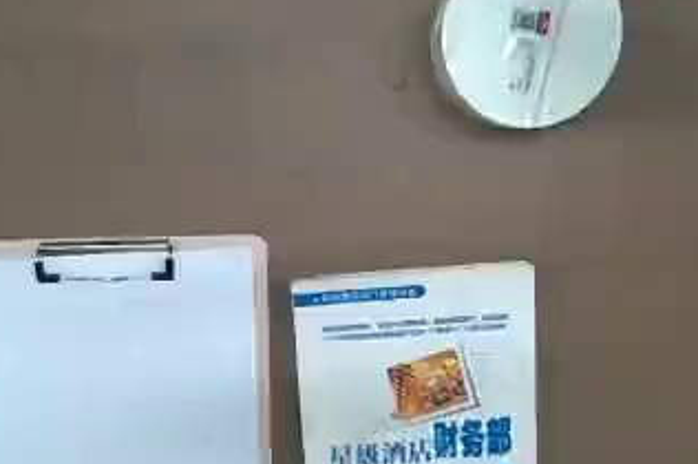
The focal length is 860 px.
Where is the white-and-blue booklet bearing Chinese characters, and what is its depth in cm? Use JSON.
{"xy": [418, 423], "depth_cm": 61.6}
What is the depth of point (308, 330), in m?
0.600
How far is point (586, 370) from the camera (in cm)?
62.7
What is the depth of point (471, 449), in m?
0.622
